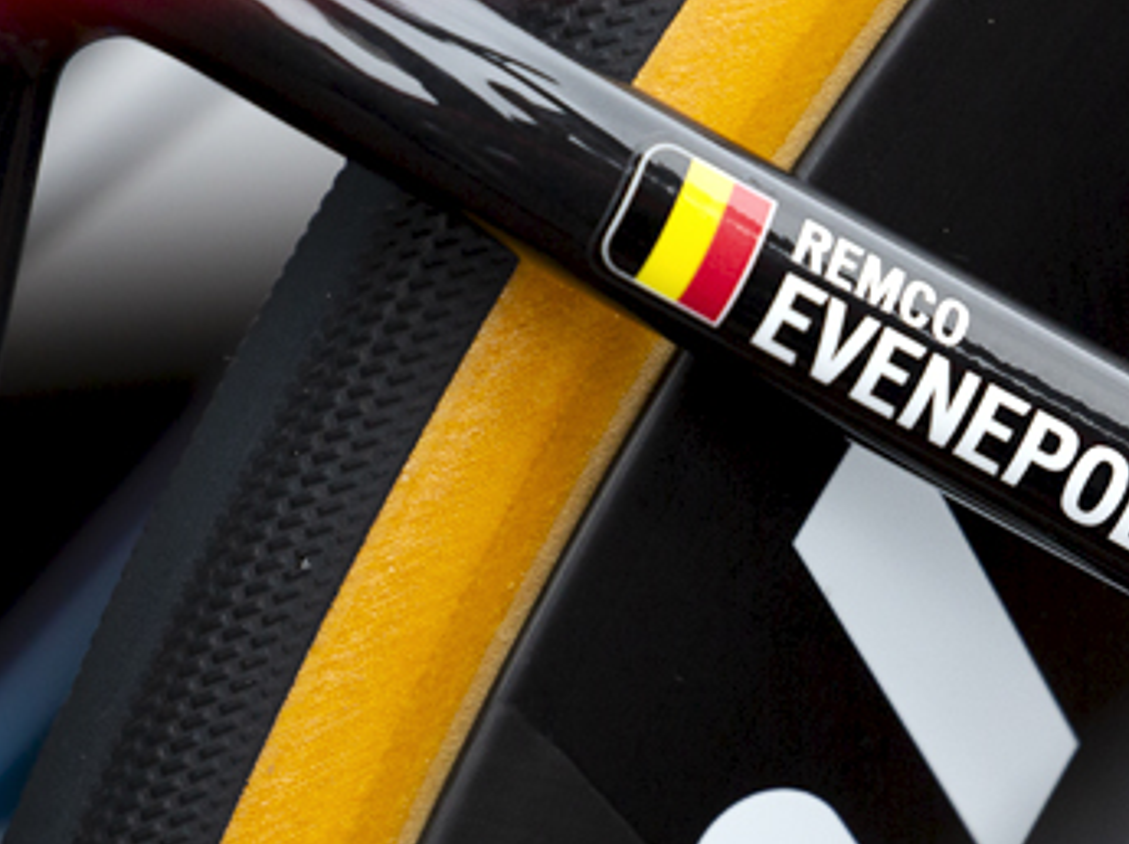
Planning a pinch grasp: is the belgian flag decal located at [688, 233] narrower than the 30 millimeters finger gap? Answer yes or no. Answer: yes
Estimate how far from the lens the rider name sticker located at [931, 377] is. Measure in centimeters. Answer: That's 38 centimeters.
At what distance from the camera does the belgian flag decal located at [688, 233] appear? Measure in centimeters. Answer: 37 centimeters from the camera.
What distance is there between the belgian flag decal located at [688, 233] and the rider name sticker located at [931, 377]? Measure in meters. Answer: Roughly 0.03 meters in a straight line.
